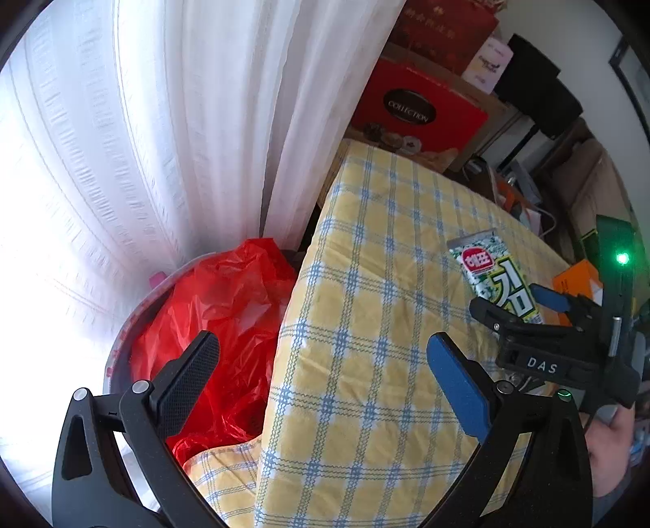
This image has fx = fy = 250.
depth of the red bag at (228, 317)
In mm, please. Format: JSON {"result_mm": 245}
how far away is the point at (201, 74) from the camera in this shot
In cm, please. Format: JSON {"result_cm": 12.7}
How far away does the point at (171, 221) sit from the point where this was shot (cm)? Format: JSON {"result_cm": 24.3}
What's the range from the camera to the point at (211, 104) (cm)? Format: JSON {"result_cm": 15.3}
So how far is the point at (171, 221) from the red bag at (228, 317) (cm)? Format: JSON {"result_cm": 12.6}
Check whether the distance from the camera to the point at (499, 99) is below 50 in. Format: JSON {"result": true}
